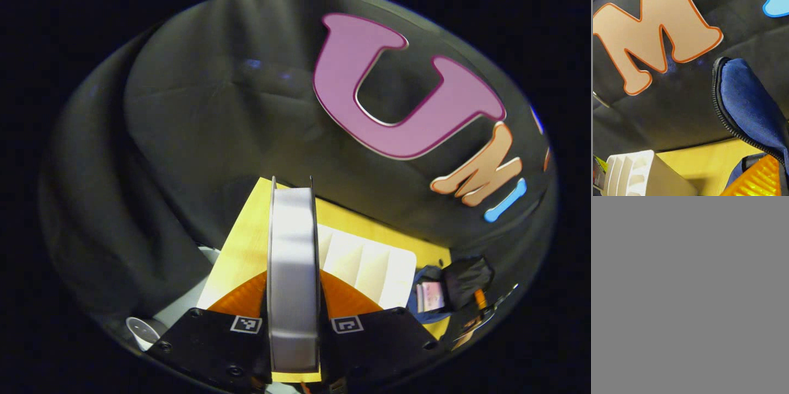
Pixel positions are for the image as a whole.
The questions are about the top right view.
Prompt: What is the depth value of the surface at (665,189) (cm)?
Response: 43.5cm

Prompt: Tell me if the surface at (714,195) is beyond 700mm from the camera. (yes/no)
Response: No

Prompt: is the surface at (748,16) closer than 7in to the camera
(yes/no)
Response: No

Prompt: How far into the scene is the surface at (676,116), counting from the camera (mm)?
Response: 646mm

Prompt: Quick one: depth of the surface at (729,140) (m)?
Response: 0.687m

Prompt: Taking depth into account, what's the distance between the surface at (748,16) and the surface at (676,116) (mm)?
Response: 420mm

